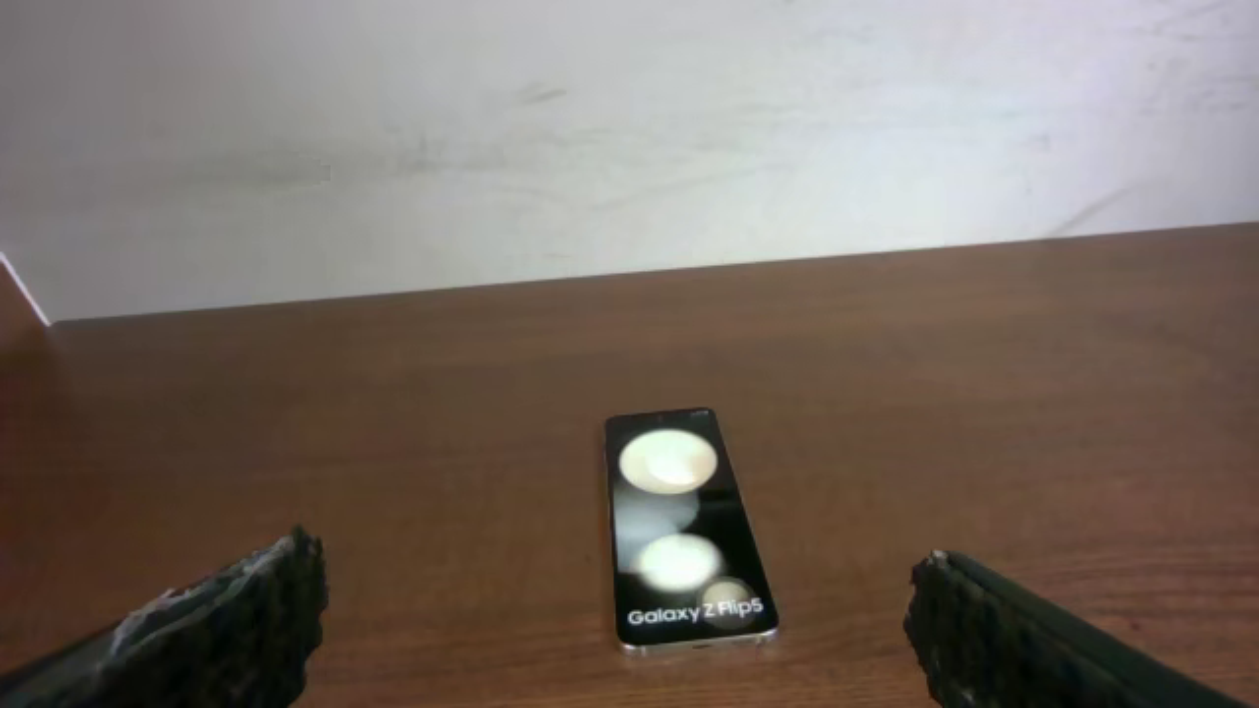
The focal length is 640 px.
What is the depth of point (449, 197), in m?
0.585
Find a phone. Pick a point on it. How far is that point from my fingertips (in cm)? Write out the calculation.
Where the fingertips would meet: at (623, 581), depth ≈ 9.5 cm
Phone: at (689, 573), depth ≈ 30.0 cm
Forward = object depth − fingertip depth = 30.0 − 9.5 = 20.5 cm
Right of the fingertips ≈ 2.9 cm
Down from the fingertips ≈ 6.9 cm
Straight-line distance = √(forward² + right² + down²) = √(20.5² + 2.9² + 6.9²) = 21.8 cm
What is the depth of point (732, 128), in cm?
56.6
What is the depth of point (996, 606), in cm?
7.9
